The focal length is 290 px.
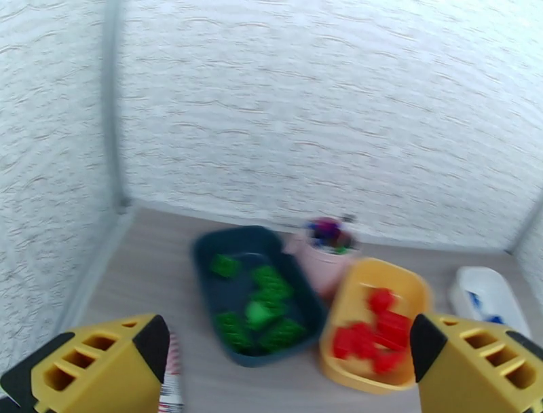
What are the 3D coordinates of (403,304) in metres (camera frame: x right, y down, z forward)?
(0.237, 0.202, 0.486)

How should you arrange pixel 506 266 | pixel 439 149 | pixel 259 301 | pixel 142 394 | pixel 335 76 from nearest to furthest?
pixel 142 394 < pixel 259 301 < pixel 335 76 < pixel 439 149 < pixel 506 266

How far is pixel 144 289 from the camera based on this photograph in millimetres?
426

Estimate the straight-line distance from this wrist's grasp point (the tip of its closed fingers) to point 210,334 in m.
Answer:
0.36

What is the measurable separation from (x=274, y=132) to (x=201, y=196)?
0.22m

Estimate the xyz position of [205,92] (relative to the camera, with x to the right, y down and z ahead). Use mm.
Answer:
(-141, -199, 492)

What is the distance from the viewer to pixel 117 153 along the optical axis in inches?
21.37

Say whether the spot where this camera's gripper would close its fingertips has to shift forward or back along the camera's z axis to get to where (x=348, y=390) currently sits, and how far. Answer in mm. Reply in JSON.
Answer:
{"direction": "forward", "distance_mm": 254}

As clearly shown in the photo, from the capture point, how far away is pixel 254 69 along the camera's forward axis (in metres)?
0.47

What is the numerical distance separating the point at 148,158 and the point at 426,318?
598 millimetres

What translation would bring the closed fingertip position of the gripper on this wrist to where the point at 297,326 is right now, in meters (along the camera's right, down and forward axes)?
(0.023, 0.145, 0.315)

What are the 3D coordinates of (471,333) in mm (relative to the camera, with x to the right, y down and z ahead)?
(61, 43, 67)

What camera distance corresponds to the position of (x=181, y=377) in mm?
319

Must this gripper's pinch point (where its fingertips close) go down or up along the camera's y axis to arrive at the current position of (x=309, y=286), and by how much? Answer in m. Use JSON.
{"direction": "down", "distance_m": 0.083}

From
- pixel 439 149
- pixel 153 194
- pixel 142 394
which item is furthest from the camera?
pixel 153 194

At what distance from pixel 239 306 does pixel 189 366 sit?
0.452ft

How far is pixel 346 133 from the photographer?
1.755ft

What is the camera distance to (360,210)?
631 mm

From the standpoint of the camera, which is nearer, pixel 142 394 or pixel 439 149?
pixel 142 394

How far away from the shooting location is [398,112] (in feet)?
1.67

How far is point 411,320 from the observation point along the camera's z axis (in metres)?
0.44

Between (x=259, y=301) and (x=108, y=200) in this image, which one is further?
(x=108, y=200)

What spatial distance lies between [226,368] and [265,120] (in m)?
0.43

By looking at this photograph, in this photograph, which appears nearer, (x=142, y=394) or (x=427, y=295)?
(x=142, y=394)

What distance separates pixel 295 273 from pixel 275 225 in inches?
7.90

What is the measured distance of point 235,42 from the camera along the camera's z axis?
0.44 metres

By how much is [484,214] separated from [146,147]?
87.5 centimetres
